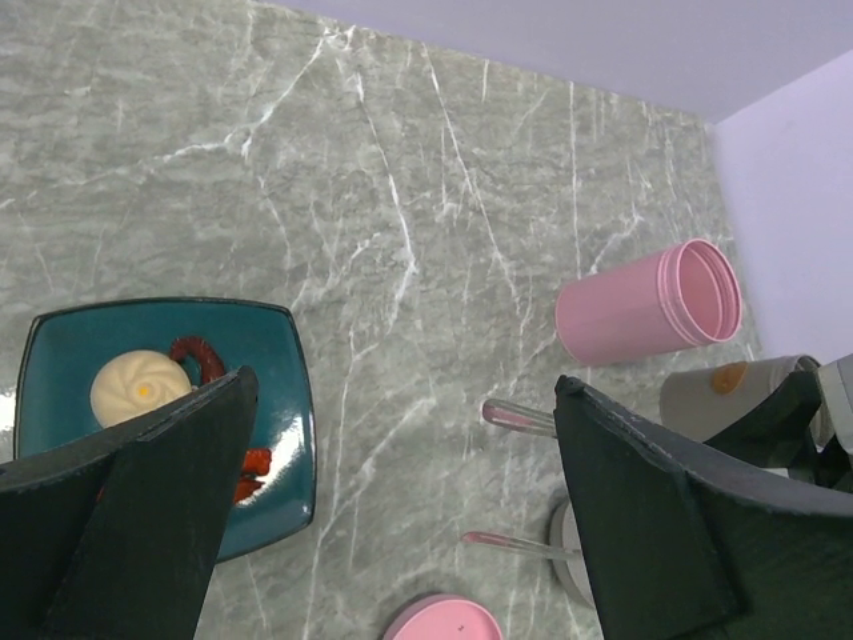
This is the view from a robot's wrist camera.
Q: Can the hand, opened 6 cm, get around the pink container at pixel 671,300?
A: nope
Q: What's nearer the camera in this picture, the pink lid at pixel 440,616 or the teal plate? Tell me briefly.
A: The teal plate is the nearer one.
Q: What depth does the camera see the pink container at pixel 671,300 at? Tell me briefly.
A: Around 47.6 cm.
